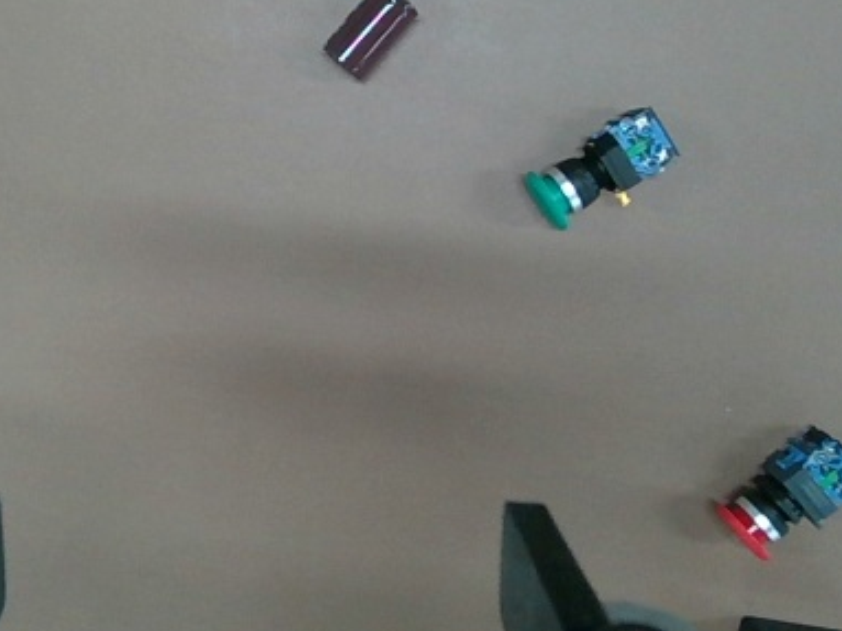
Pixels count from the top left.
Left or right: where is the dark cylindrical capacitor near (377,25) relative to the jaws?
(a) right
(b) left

(a)

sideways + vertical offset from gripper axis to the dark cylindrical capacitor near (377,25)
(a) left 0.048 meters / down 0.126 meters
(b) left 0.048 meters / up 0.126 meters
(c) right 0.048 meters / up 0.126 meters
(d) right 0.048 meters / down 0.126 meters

(c)

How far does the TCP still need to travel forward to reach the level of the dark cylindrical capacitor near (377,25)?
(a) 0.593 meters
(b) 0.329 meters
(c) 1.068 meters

(b)

